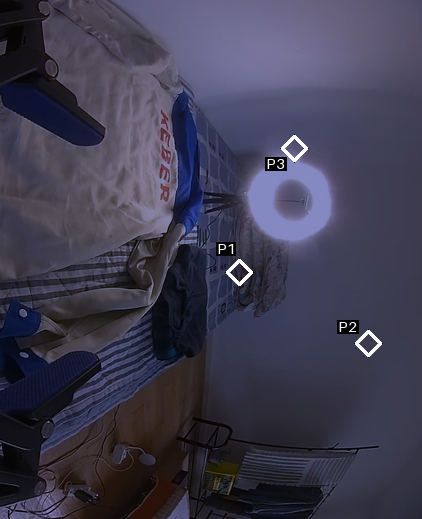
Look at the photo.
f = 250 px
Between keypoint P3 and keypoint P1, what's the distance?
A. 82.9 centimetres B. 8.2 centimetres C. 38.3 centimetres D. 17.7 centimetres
A

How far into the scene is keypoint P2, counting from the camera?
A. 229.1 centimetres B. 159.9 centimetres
B

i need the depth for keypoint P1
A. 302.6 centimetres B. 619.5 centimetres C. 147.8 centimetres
C

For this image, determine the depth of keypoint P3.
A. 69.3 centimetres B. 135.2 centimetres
B

